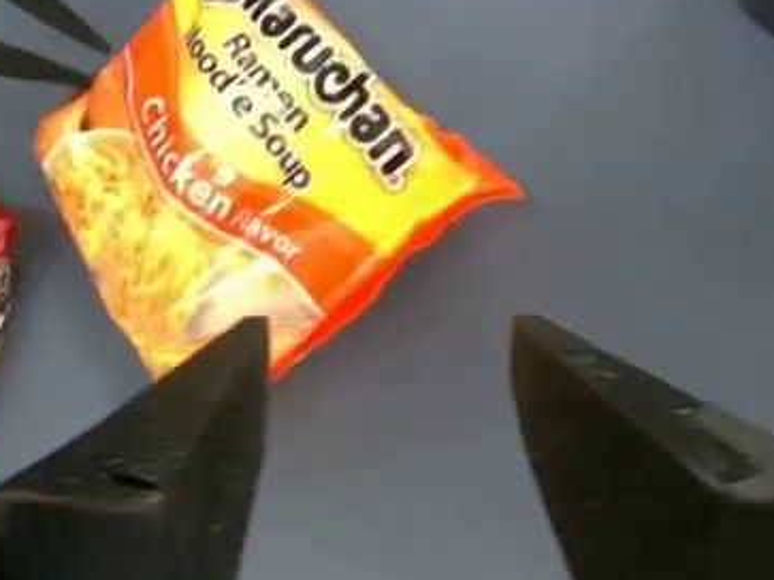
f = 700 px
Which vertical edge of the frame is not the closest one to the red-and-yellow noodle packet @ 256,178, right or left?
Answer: right
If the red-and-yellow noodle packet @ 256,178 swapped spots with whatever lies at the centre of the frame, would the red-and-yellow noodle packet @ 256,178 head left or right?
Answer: right
